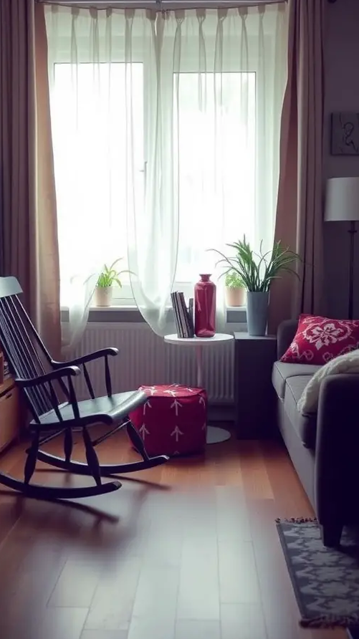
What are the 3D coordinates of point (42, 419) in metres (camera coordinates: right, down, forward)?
(-0.63, 0.46, 3.50)

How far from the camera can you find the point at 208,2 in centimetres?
461

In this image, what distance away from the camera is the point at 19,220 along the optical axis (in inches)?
180

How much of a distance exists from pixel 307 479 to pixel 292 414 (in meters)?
0.31

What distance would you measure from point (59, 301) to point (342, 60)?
231 centimetres

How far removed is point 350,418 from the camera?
108 inches

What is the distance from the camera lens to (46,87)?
181 inches

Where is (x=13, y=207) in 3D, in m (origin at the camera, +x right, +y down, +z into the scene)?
(-1.00, -0.68, 4.56)

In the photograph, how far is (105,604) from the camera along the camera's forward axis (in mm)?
2436

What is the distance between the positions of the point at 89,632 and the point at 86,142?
3.17m

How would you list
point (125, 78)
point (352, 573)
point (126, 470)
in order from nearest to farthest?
point (352, 573), point (126, 470), point (125, 78)

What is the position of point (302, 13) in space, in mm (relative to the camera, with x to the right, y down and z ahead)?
(734, -1823, 4485)

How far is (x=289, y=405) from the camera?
3.48 m

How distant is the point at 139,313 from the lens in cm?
486

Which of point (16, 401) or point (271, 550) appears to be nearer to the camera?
point (271, 550)

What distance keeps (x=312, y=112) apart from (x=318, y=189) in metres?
0.46

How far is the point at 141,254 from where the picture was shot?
185 inches

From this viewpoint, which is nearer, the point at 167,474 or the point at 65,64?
the point at 167,474

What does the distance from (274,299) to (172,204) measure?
2.83ft

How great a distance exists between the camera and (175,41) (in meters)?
4.61

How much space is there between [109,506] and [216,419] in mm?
1661

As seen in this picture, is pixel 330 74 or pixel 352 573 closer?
pixel 352 573

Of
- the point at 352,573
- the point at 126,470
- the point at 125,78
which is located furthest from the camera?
the point at 125,78
